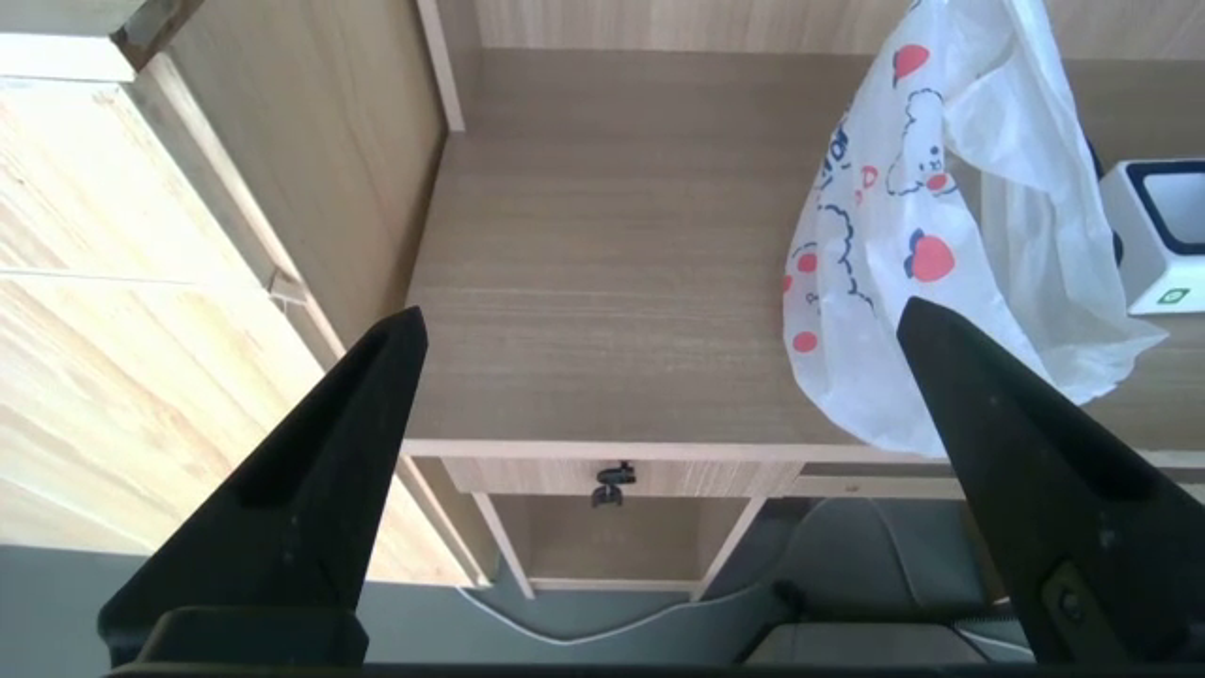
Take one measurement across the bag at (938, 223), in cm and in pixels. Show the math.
Actual size ≈ 23.7 cm
Edge pixels: (784, 281), (1093, 167)
Apparent size = √((1093 − 784)² + (281 − 167)²) = 329 px
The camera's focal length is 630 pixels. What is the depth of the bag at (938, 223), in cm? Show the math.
Depth = focal length × actual size ÷ apparent size = 630 × 23.7 ÷ 329 = 45.4 cm
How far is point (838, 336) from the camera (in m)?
0.419
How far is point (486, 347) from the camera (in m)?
0.475
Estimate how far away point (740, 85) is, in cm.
65.9
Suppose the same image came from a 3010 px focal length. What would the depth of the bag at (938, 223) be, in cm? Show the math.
Depth = focal length × actual size ÷ apparent size = 3010 × 23.7 ÷ 329 = 216.8 cm
